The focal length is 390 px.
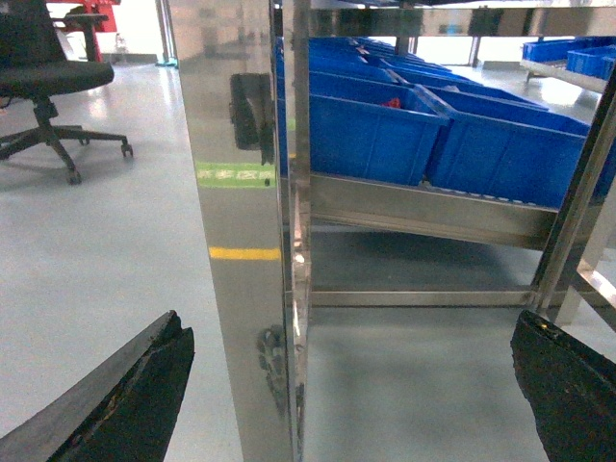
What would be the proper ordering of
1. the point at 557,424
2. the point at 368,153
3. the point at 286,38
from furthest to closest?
the point at 368,153
the point at 286,38
the point at 557,424

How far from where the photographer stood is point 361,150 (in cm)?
82.3

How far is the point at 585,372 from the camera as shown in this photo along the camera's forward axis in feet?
0.250

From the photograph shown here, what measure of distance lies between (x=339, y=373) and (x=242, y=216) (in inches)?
26.61

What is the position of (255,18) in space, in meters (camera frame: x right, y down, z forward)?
(-0.022, -0.080, 0.139)

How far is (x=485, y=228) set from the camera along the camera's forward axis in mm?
866

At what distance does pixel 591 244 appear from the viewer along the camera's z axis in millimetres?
744

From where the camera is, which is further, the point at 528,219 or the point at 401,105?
the point at 401,105

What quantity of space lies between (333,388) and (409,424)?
0.153 meters

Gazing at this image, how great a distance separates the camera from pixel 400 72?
144.7 cm

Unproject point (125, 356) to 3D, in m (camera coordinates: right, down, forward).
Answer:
(-0.039, 0.025, 0.079)

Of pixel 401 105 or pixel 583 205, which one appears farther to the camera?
pixel 401 105

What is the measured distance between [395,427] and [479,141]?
599mm

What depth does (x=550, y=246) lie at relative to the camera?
33.42 inches

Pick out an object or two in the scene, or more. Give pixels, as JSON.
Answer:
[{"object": "black office chair", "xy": [47, 78]}]

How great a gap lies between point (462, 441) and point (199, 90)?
719 mm

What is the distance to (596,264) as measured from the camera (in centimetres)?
76.4

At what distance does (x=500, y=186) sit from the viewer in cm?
88.0
